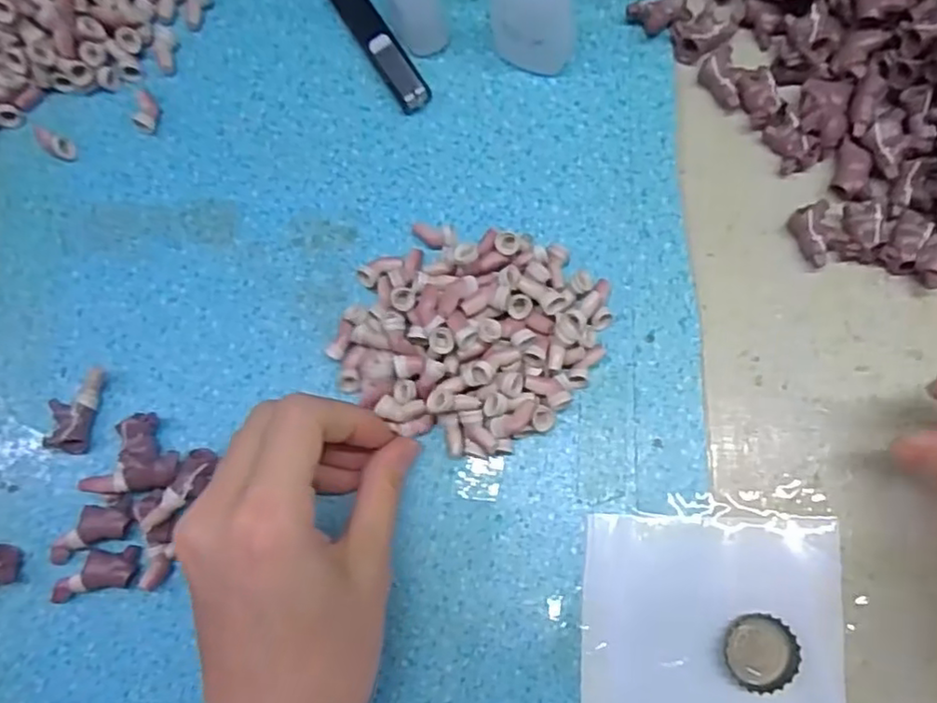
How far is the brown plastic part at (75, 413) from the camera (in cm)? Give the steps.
Edges: (95, 367), (72, 454)
True size ~ 3.8 cm
Size in pixels = sqrt((95 - 72)**2 + (454 - 367)**2) = 90 px
Focal length ~ 650 px
Depth = focal length * true size / size in pixels = 650 * 3.8 / 90 = 27.4 cm
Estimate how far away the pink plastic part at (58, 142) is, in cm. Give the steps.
Edges: (35, 136), (76, 155)
True size ~ 2.1 cm
Size in pixels = sqrt((76 - 35)**2 + (155 - 136)**2) = 45 px
Depth = focal length * true size / size in pixels = 650 * 2.1 / 45 = 30.3 cm
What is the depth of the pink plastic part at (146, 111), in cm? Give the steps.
Edges: (150, 92), (143, 132)
True size ~ 1.8 cm
Size in pixels = sqrt((150 - 143)**2 + (132 - 92)**2) = 41 px
Depth = focal length * true size / size in pixels = 650 * 1.8 / 41 = 28.5 cm
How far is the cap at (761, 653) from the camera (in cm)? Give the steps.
Edges: (761, 613), (761, 693)
True size ~ 3.1 cm
Size in pixels = 693 - 613 = 80 px
Depth = focal length * true size / size in pixels = 650 * 3.1 / 80 = 25.2 cm
